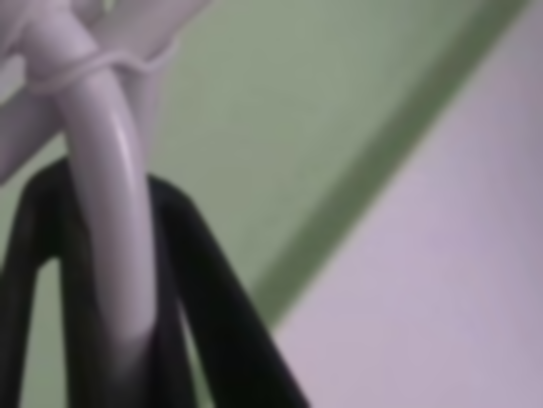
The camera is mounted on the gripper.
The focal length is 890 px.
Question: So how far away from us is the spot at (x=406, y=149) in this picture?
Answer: 299 millimeters

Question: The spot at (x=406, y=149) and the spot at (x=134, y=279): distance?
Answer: 188 millimeters

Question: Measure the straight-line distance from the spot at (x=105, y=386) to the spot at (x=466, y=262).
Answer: 230 millimeters

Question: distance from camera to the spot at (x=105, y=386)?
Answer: 115 millimeters

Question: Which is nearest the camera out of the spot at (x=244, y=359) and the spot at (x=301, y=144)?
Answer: The spot at (x=244, y=359)

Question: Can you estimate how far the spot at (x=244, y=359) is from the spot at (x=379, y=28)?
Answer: 188 millimeters

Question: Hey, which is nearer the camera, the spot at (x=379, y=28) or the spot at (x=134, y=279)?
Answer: The spot at (x=134, y=279)

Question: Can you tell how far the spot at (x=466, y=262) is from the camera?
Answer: 329 millimeters

